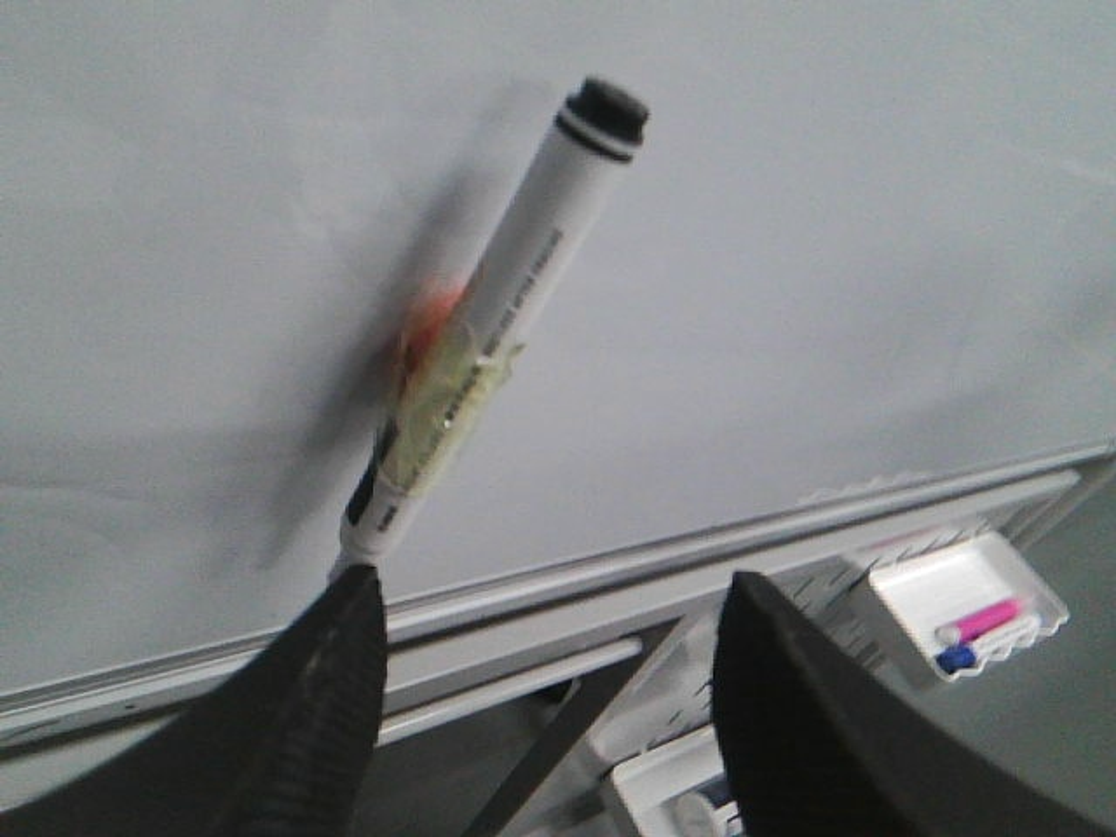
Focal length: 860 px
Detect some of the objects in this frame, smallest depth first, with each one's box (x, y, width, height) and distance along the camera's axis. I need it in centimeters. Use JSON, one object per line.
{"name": "white marker", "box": [335, 78, 314, 494], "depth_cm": 14.2}
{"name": "white plastic tray", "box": [849, 532, 220, 157], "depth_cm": 61.8}
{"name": "pink marker", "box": [935, 598, 89, 47], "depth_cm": 65.8}
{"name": "white plastic tray", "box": [602, 725, 132, 112], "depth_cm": 67.4}

